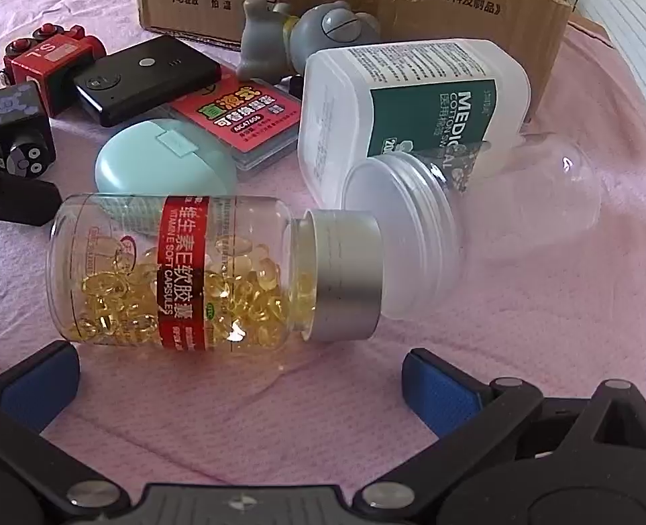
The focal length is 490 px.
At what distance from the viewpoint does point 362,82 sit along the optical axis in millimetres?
155

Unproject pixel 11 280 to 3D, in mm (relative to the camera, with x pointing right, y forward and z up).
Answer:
(-113, 157, -8)

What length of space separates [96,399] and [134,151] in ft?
0.313

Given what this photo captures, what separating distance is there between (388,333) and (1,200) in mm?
143

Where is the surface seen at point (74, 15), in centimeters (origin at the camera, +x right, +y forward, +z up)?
(-17.3, 29.4, 17.8)

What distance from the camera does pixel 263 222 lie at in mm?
134

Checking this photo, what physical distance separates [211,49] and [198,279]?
0.201m

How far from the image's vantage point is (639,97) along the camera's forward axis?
0.335 meters

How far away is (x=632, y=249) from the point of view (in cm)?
21.3

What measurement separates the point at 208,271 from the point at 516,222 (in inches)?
5.70

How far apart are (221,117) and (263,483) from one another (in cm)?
15.7

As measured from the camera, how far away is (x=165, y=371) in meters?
0.145

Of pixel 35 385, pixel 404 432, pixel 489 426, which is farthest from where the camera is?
pixel 404 432

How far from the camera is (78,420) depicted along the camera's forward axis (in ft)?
0.426

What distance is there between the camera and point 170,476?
12.5cm

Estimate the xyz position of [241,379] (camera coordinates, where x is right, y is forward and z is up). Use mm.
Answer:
(-24, 148, -36)

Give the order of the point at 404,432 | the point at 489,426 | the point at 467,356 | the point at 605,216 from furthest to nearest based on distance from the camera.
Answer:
the point at 605,216
the point at 467,356
the point at 404,432
the point at 489,426

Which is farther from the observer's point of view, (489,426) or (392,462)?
(392,462)

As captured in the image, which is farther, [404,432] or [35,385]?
[404,432]

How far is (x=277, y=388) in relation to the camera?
0.487 feet

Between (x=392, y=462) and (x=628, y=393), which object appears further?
(x=392, y=462)

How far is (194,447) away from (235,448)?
12 millimetres

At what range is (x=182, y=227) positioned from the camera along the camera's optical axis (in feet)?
0.421
